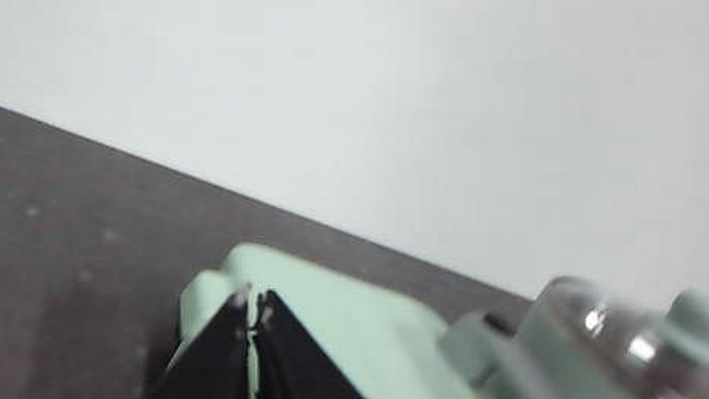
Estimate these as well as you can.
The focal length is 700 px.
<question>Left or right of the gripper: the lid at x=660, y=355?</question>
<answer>right</answer>
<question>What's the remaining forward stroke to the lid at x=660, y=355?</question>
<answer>approximately 239 mm</answer>
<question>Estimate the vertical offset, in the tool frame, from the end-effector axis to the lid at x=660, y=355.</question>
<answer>down by 189 mm</answer>
